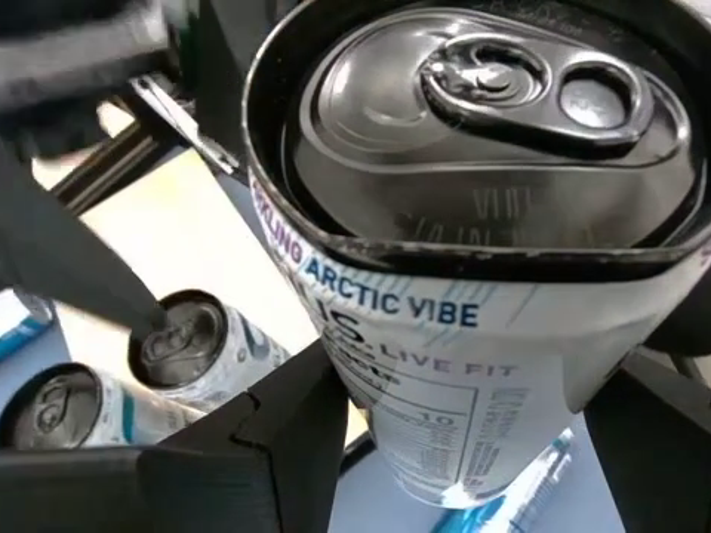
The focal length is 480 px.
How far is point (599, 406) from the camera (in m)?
0.091
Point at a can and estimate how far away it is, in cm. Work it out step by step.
Position in the image: (200, 360)
Edge pixels: (168, 397), (238, 312)
Size in pixels = √((238 - 168)² + (397 - 312)²) = 110 px
Physical size ≈ 5.4 cm
Depth = focal length · physical size / size in pixels = 480 · 5.4 / 110 = 23.6 cm
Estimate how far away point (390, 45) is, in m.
0.071
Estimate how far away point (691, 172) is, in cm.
6.2
